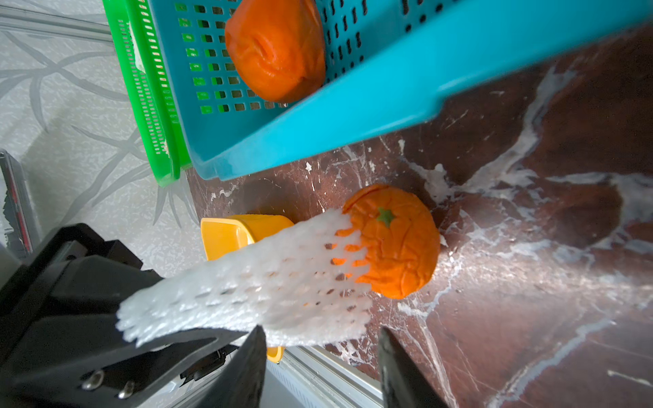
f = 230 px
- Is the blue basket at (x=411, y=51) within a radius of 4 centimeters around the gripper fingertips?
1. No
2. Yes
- 1.
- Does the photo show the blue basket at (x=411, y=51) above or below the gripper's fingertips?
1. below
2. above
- 2.
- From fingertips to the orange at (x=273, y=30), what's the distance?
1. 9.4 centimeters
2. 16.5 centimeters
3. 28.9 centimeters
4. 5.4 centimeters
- 2.
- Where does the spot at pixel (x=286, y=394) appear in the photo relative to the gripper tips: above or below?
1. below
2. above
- 1.
